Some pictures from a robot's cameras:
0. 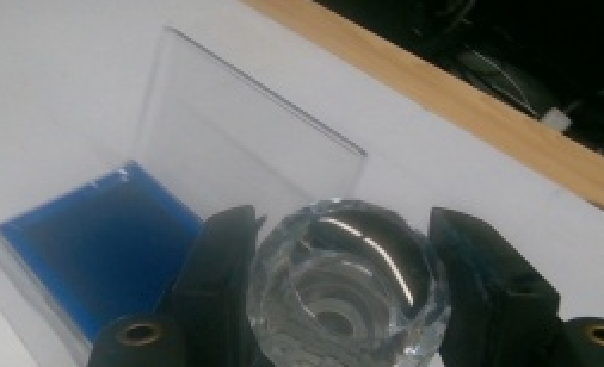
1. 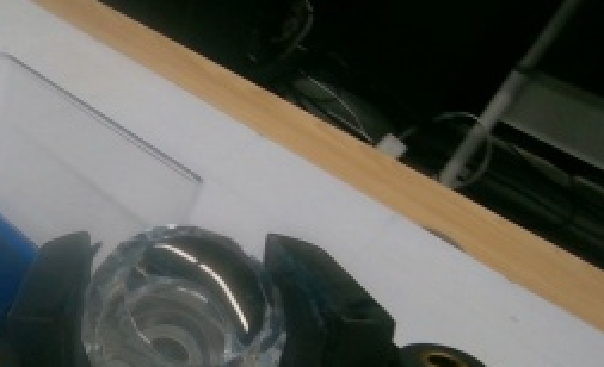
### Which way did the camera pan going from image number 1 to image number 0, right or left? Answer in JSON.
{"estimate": "left"}

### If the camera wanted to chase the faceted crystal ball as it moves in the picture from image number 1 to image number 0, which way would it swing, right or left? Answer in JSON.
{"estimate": "right"}

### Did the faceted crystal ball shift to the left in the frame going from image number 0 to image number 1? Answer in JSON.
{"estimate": "yes"}

